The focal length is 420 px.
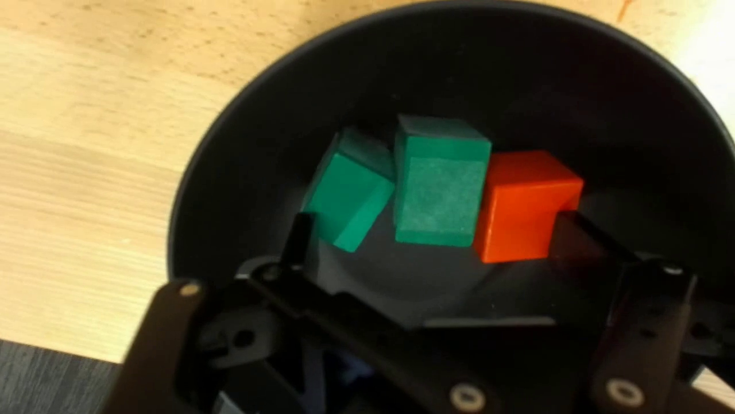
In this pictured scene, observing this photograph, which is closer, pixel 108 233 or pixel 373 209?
pixel 373 209

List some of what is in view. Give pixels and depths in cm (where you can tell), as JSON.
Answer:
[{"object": "red block", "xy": [522, 215], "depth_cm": 15.2}, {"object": "bowl", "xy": [459, 64]}, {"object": "green block", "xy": [350, 196], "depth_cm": 14.6}]

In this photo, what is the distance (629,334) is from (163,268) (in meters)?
0.205

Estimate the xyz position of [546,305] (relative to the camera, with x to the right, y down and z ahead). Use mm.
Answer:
(78, 42, 184)

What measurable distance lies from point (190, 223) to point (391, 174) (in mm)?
69

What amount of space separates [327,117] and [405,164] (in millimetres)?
35

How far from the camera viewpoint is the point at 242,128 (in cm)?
13.0

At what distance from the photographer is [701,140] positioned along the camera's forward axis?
121 mm

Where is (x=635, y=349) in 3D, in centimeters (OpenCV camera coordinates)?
(4.8, 2.6, 7.7)

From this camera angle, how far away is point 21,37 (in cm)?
17.9

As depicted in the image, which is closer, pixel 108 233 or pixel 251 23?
pixel 251 23

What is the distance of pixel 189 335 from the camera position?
8.9cm

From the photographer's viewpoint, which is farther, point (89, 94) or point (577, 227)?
point (89, 94)

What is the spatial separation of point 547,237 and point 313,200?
87 millimetres

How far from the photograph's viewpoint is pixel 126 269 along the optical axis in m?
0.217

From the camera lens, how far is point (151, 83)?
7.14 inches

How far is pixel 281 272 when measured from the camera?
11.2 cm

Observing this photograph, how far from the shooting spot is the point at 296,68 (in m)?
0.120
